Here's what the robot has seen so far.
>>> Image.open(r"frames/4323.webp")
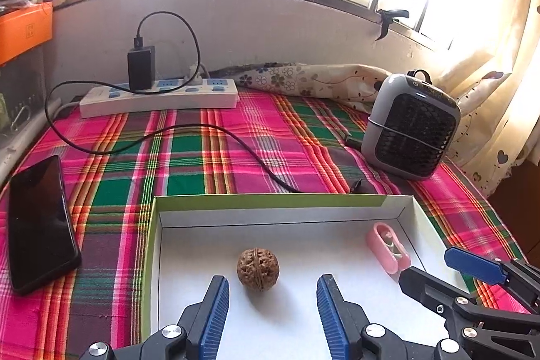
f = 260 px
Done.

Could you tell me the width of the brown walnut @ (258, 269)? Roughly 2.9 centimeters.
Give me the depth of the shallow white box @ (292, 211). It's 21.3 centimeters away.
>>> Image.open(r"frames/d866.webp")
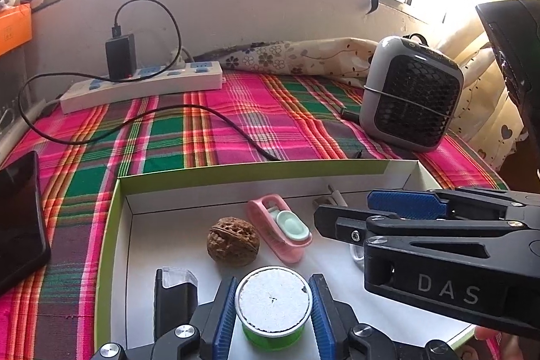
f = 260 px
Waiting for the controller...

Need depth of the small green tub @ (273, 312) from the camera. 10.2 centimeters.
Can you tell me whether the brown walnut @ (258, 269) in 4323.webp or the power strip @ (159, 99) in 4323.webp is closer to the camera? That would be the brown walnut.
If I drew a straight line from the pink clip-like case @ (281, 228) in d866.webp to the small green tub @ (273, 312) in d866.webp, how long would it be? Roughly 5.7 centimeters.
